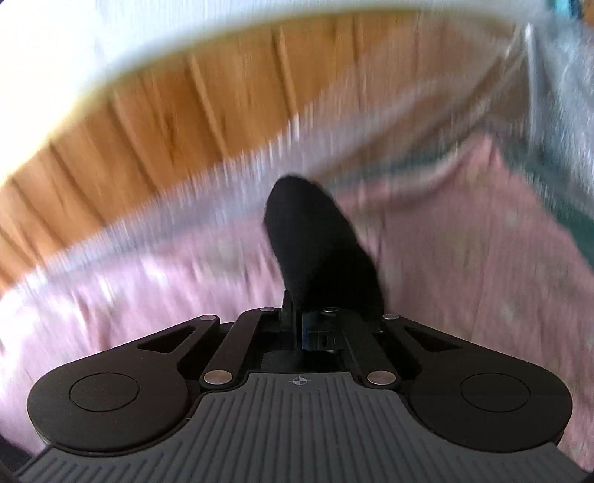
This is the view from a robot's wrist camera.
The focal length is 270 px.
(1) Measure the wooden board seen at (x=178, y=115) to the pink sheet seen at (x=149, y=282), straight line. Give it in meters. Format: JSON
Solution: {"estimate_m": 0.201}
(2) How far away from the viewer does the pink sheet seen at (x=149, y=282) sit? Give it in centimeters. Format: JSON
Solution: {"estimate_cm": 30.0}
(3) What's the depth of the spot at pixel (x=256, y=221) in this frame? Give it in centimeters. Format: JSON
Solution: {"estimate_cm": 32.8}
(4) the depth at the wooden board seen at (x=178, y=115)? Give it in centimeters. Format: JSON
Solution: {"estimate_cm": 24.5}
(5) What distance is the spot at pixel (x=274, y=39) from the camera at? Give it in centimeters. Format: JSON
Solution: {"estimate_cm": 22.4}
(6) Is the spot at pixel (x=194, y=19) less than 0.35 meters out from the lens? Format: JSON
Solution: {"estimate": true}
